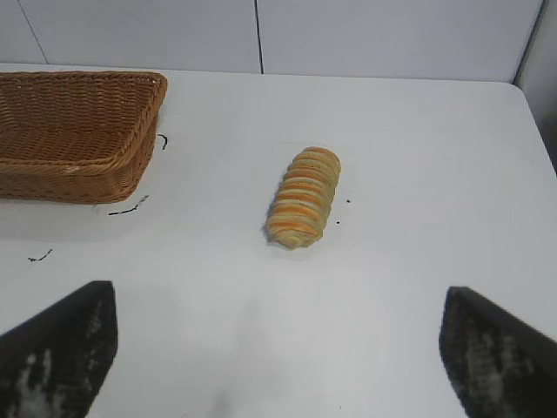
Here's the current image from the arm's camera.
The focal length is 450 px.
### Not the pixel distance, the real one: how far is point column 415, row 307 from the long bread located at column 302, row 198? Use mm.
around 149 millimeters

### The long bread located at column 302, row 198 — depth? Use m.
around 0.456 meters

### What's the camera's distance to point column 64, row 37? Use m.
around 0.759 meters

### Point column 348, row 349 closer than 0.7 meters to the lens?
yes

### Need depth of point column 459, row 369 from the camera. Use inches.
around 4.4 inches

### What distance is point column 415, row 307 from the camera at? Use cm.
around 40.5 centimeters

